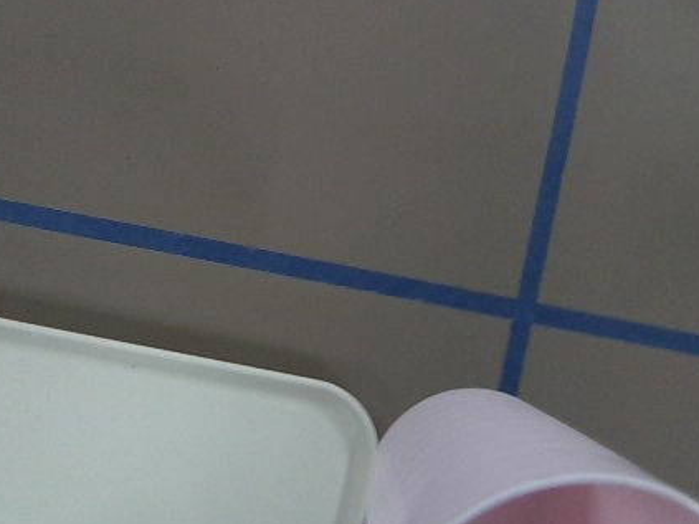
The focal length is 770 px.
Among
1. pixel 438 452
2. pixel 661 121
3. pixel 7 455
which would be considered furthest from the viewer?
pixel 661 121

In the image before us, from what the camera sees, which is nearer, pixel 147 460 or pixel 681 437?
pixel 147 460

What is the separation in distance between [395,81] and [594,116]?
0.096 meters

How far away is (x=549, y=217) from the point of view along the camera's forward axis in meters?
0.364

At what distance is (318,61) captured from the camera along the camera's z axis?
0.350m

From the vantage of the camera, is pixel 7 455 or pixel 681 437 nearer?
pixel 7 455

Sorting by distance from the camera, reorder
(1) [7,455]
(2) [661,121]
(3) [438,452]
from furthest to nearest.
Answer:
(2) [661,121]
(1) [7,455]
(3) [438,452]

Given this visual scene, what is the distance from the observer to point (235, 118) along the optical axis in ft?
1.138

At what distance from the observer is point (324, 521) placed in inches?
13.94

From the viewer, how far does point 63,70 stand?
0.338 meters

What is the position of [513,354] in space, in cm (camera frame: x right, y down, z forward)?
(7.6, 4.3, 36.5)

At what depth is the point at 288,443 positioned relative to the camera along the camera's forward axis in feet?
1.153

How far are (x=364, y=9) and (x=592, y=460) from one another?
24.2 centimetres

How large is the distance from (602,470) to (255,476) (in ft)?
0.692

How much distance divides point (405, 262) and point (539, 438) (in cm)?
17.6

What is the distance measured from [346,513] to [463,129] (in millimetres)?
183

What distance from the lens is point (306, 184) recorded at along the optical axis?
0.352 meters

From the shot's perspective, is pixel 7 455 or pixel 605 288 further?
pixel 605 288

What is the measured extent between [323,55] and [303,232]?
0.082 metres

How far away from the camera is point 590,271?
36.8cm

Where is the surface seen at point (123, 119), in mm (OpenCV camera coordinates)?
(-102, -64, 342)

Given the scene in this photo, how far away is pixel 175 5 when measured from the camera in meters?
0.342

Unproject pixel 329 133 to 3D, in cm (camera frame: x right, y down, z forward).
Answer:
(-0.9, -6.0, 35.2)
